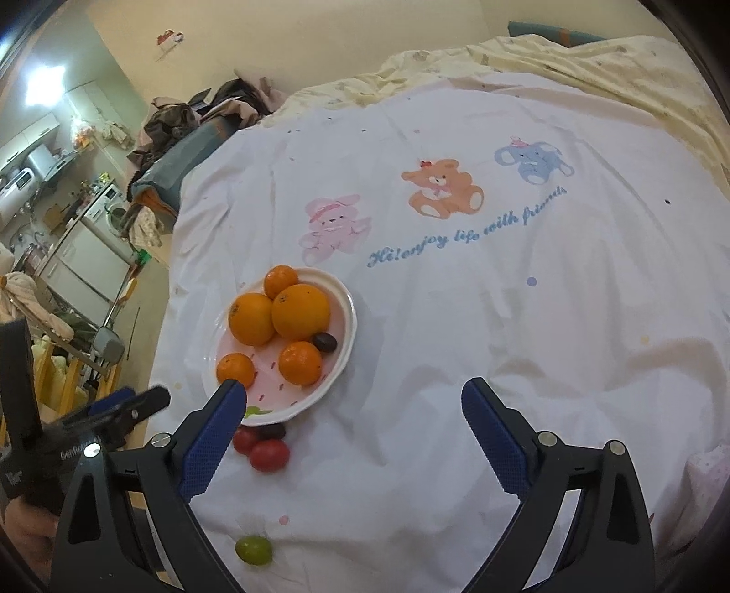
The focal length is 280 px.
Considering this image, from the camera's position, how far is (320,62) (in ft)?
3.608

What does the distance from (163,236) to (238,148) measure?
0.393m

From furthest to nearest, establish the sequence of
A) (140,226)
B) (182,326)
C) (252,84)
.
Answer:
(252,84) → (140,226) → (182,326)

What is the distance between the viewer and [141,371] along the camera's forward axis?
3.966ft

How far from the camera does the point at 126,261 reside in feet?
6.764

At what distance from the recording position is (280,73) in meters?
1.054

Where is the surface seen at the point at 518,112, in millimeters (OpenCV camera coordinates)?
(345, -399, 411)

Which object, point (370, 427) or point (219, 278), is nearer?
point (370, 427)

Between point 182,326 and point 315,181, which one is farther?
point 315,181

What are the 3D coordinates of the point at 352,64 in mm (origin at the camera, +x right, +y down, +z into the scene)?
(-5, -1334, 1149)

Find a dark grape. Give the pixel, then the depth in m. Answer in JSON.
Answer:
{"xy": [273, 430], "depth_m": 0.243}

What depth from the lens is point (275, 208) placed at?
44.1cm

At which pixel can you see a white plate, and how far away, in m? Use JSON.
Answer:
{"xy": [340, 365], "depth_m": 0.248}

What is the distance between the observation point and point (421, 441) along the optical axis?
0.195 m

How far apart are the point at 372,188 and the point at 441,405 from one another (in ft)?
1.092

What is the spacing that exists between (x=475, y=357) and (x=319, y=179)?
16.44 inches

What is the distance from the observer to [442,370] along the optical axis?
0.746 feet

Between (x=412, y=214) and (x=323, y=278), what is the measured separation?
14.2 centimetres

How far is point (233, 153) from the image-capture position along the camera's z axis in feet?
2.059

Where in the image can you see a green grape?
(253, 550)

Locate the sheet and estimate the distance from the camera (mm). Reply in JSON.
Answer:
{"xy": [456, 319], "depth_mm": 249}
